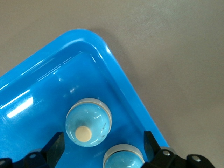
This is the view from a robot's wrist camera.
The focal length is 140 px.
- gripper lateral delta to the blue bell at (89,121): 2 centimeters left
